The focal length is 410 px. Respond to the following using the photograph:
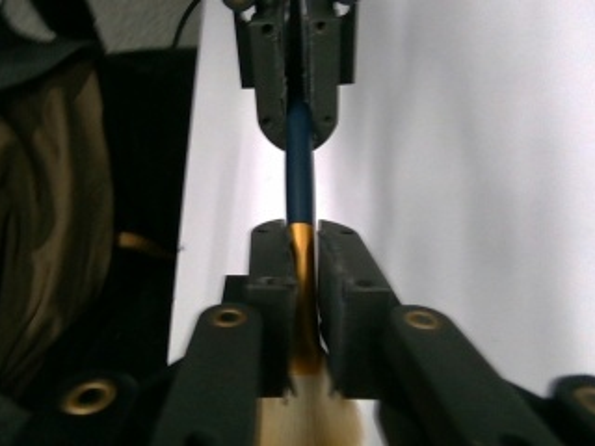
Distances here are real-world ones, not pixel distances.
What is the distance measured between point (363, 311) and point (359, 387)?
0.055 ft

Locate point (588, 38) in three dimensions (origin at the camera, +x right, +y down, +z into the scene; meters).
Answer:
(0.152, -0.098, 0.227)

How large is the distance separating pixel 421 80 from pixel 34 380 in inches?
12.28

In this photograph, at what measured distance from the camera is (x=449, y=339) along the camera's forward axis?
6.7 centimetres

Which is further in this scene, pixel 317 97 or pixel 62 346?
pixel 62 346

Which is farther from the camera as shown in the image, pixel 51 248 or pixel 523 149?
pixel 51 248

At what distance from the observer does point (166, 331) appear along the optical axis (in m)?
0.298

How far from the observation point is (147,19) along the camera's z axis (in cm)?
99.9

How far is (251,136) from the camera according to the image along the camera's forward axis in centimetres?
22.2

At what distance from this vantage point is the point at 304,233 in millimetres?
102

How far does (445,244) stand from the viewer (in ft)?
0.672

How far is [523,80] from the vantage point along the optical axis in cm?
22.3

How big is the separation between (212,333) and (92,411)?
0.021 metres

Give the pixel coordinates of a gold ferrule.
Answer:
(300, 255)

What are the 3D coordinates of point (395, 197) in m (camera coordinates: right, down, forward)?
(0.049, -0.013, 0.211)

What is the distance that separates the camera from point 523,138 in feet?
0.708

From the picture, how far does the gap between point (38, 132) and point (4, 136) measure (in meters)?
0.025

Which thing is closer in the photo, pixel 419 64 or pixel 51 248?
pixel 419 64
